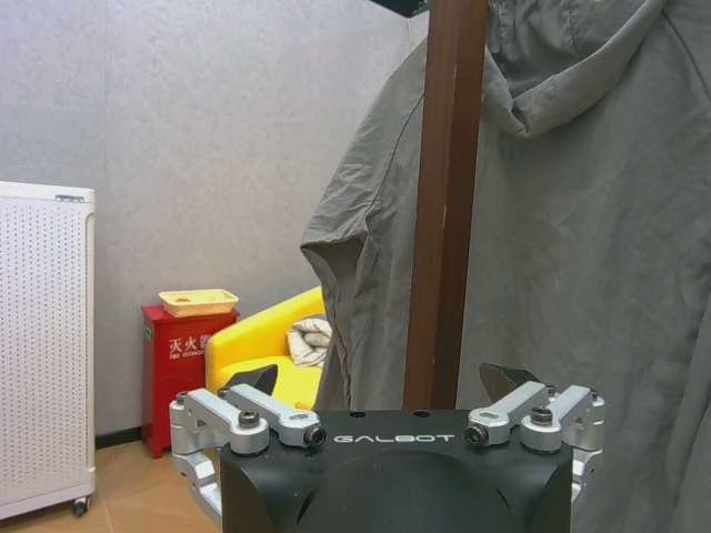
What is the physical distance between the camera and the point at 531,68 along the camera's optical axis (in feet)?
1.58

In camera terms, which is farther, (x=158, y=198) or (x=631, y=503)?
(x=158, y=198)

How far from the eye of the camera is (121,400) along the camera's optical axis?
1734mm

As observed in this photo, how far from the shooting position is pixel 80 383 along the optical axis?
1.31m

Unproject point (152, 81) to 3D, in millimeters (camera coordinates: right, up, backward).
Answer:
(-781, 727, -1656)

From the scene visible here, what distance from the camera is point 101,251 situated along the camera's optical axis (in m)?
1.61

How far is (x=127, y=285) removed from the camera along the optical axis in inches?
66.41

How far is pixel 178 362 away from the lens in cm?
168.0

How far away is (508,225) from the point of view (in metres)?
0.52

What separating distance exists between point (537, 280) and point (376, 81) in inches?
82.29

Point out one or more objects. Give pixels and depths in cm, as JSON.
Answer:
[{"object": "yellow seat", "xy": [268, 345], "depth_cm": 180.2}, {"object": "small red box", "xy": [180, 372], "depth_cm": 169.0}]

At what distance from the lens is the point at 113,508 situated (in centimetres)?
142.0

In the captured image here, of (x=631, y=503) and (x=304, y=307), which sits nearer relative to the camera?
(x=631, y=503)

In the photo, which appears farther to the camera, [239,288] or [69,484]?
[239,288]

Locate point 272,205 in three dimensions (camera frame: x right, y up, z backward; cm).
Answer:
(-39.7, 31.1, -205.1)

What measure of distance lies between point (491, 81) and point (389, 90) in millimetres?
111

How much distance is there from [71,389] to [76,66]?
3.570ft

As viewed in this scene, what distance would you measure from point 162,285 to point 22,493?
801mm
